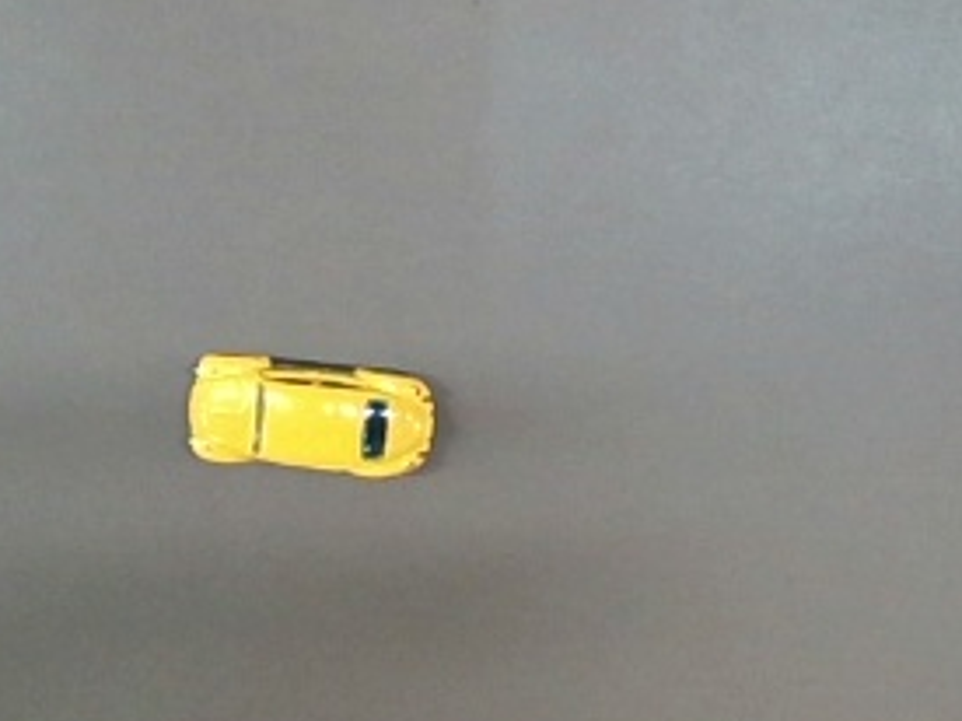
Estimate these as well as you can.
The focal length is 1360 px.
For a two-finger grasp, how wide is the yellow beetle car?
Roughly 0.043 m.
What is the maximum extent of the yellow beetle car?
It measures roughly 0.105 m.
